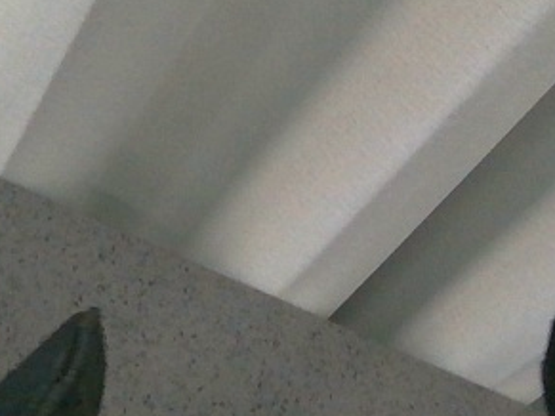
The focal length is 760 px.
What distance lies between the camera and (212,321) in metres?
0.356

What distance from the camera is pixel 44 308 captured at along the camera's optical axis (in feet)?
0.975

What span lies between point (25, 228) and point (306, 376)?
14.9 centimetres

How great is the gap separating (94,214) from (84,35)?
0.371 ft

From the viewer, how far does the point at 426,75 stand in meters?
0.327

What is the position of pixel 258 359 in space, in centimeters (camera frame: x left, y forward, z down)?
(0.9, 35.7, 7.0)

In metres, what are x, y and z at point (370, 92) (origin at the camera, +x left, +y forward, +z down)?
(-0.042, 0.343, -0.052)

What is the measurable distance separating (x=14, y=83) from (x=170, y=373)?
13.5 centimetres

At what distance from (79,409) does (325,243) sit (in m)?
0.293

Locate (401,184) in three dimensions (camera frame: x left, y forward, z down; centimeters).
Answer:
(-5.7, 35.6, -1.1)

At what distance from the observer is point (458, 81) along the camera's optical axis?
31.9 cm

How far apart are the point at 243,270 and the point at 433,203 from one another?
0.103m

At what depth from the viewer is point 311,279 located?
0.395 m

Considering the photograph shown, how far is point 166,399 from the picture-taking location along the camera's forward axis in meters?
0.304

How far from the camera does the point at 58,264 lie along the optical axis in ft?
1.047

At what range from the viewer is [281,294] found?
40.1 centimetres

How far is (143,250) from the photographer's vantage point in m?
0.362

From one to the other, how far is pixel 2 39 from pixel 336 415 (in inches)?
8.82
